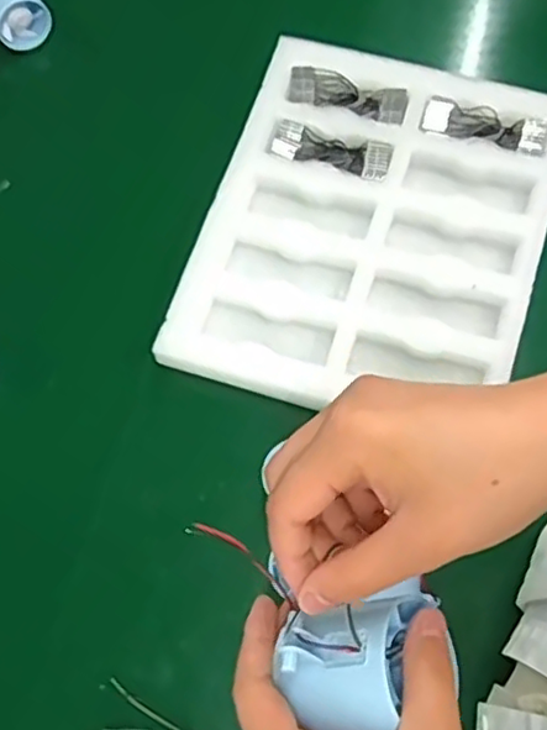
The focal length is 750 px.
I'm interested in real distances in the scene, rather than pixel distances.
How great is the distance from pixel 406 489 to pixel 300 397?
35.5cm

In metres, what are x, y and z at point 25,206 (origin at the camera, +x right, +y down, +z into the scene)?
(-0.283, -0.180, 0.890)

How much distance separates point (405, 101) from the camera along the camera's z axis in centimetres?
68.0

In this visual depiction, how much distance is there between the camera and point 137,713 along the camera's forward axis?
532 mm

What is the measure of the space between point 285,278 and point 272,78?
8.06 inches

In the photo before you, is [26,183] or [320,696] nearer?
[320,696]

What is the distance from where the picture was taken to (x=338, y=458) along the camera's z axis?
242 millimetres

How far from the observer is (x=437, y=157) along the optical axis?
26.30 inches

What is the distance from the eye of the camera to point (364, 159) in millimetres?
673

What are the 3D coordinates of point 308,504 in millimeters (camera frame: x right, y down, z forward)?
(12, 47, 250)

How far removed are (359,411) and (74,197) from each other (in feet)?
2.463

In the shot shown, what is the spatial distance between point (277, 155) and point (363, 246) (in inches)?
4.79

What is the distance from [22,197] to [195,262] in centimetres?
33.8

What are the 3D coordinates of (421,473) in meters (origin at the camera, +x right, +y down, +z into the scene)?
(0.048, 0.035, 0.235)

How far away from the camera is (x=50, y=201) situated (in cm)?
90.2

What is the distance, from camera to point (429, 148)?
26.27 inches

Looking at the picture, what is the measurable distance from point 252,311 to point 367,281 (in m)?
0.099

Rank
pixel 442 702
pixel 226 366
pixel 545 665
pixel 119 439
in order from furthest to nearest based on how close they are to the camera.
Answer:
pixel 119 439 → pixel 226 366 → pixel 545 665 → pixel 442 702

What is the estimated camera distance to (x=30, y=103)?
867mm

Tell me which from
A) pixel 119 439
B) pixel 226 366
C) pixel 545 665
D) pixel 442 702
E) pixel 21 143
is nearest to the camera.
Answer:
pixel 442 702

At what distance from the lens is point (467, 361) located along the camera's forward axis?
0.594 metres

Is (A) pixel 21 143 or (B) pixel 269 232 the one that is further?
(A) pixel 21 143

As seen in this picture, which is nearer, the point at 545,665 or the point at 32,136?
the point at 545,665
